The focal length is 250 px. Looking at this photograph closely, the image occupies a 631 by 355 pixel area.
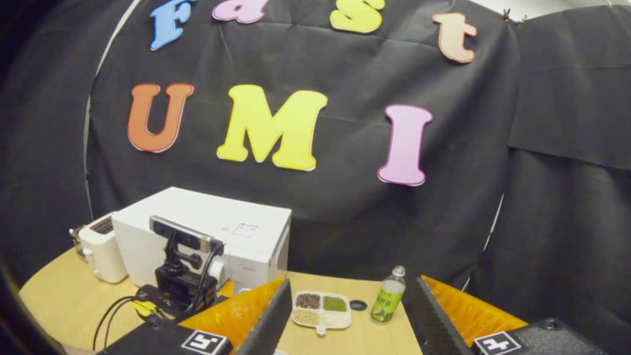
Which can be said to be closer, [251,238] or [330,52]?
[251,238]

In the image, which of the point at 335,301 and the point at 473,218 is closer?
the point at 335,301

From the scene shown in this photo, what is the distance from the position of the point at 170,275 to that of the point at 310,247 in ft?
2.034

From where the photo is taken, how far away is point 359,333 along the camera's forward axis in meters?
0.494

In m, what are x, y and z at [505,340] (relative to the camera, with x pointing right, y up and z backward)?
(0.068, -0.069, -0.050)

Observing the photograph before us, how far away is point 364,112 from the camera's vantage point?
0.796 meters

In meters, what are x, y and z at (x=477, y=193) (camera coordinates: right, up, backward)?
(0.597, -0.062, -0.769)

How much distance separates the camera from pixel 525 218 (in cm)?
61.3

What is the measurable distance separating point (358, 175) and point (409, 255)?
1.317ft

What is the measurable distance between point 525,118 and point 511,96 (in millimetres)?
119

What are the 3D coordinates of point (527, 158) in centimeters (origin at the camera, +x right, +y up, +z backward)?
(75.1, 8.9, -64.3)

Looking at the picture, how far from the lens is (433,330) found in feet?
0.287

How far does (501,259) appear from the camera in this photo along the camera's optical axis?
2.228ft

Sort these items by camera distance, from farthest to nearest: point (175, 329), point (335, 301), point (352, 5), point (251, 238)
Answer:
1. point (352, 5)
2. point (335, 301)
3. point (251, 238)
4. point (175, 329)

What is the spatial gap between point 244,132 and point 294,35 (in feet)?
1.431

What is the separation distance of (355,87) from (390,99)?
0.418 ft

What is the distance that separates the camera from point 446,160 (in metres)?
0.781

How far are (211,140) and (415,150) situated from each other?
0.717 m

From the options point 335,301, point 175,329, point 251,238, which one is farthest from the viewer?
point 335,301

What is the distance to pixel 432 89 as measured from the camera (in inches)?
29.56

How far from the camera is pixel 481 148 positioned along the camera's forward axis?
0.753m

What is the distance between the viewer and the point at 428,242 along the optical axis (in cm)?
82.5

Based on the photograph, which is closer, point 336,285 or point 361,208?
point 336,285
